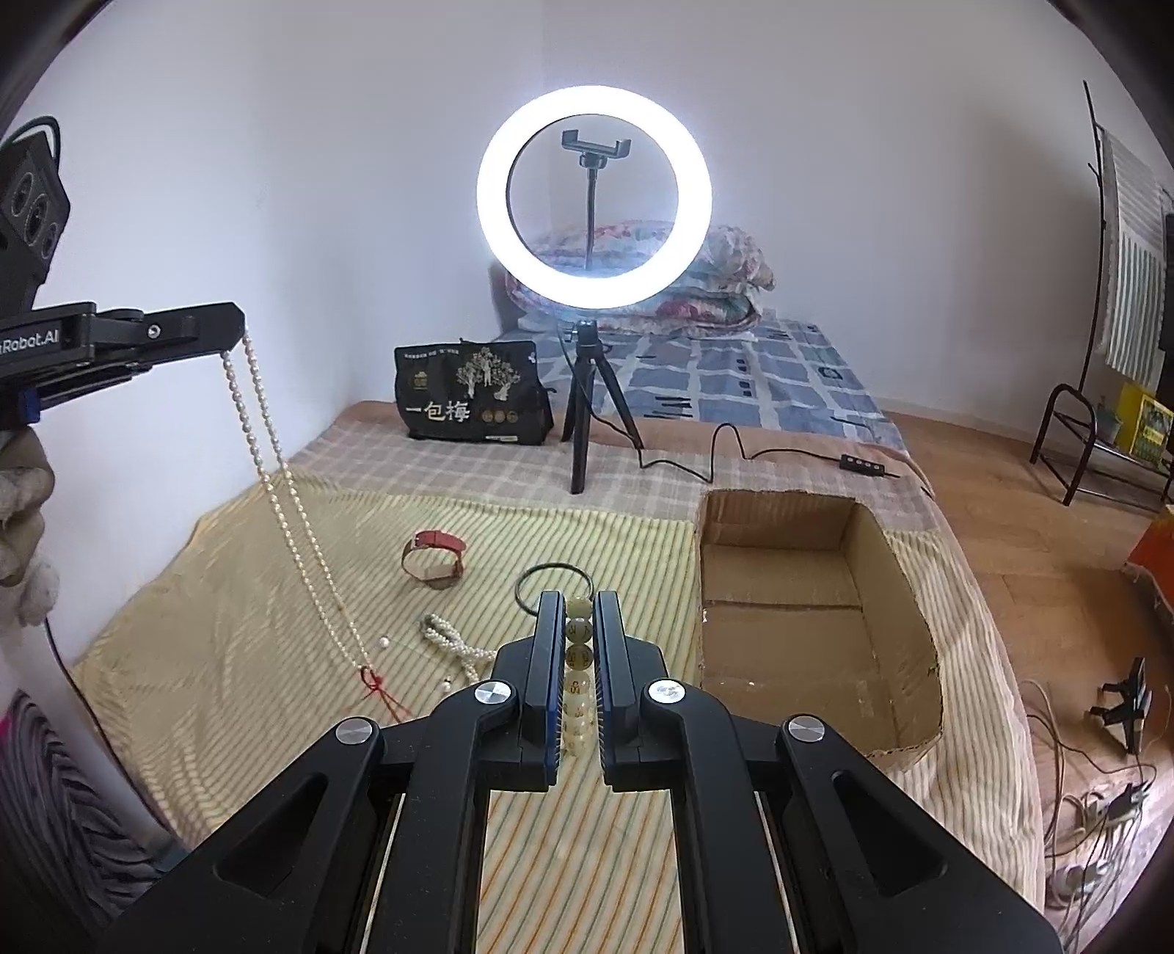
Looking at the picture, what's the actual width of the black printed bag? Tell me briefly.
I'd put it at 5.7 inches.

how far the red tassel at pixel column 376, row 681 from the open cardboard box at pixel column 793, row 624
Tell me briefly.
About 13.5 inches, straight-line.

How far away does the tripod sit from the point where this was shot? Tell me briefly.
About 20.4 inches from the camera.

